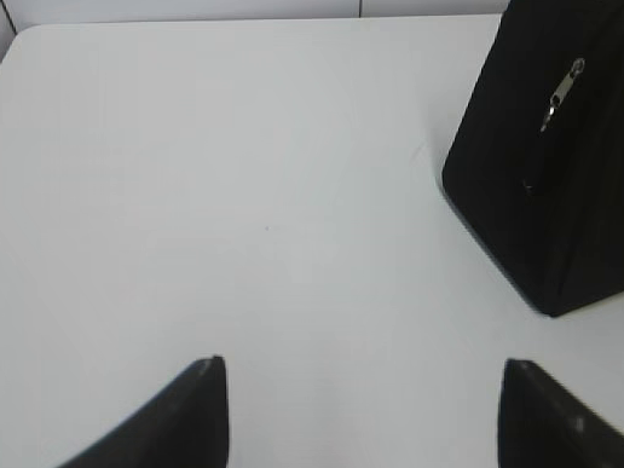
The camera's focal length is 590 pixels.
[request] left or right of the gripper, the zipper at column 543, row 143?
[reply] right
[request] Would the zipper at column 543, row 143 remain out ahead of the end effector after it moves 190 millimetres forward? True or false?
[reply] True.
